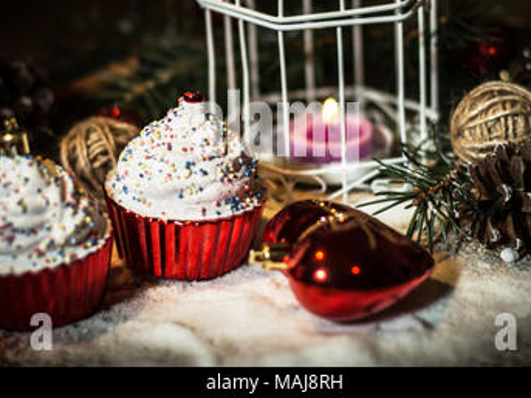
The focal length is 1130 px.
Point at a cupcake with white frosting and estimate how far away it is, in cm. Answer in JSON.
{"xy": [184, 195], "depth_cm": 46.1}
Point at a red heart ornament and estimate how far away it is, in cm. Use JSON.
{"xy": [341, 259], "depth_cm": 43.2}
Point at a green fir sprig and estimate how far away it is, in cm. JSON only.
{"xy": [424, 191], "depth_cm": 49.1}
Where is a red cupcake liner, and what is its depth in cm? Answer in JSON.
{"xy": [36, 291], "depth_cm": 43.2}
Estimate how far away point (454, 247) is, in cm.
49.8
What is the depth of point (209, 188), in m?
0.463
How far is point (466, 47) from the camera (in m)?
0.581
